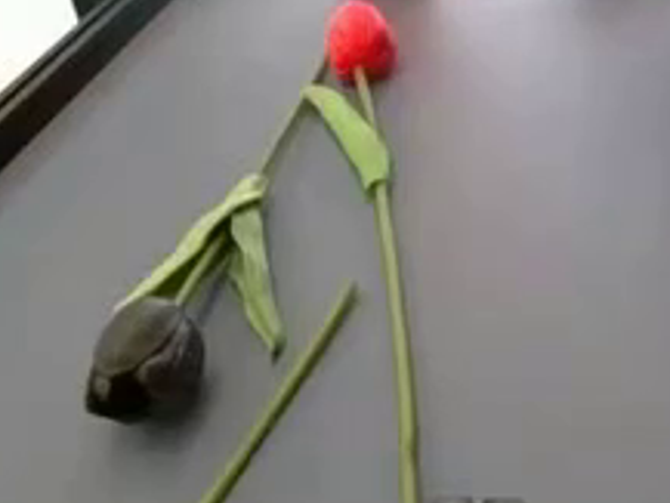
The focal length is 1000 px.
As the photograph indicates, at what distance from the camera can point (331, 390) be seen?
0.32 meters

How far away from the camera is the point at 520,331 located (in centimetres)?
32.6

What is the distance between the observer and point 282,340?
34.6 cm

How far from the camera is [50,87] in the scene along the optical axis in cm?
55.5

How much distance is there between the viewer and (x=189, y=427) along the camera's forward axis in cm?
32.1

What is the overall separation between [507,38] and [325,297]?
0.21m

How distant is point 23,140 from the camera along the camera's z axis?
1.729ft

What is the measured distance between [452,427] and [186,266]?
13.1 centimetres

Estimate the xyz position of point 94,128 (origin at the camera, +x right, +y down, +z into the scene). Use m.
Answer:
(-0.121, -0.061, 0.524)

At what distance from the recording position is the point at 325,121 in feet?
1.56

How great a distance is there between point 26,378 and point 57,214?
0.377ft

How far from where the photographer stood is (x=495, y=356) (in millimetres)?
319

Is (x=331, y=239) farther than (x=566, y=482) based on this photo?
Yes

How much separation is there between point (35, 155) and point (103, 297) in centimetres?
14.4

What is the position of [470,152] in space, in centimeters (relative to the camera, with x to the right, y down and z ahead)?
(5.8, -4.1, 42.7)

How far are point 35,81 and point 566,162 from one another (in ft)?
0.97

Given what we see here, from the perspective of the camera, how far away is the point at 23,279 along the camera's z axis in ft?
1.37

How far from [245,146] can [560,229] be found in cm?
16.8

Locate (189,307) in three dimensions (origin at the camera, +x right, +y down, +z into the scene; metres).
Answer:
(-0.053, 0.021, 0.375)
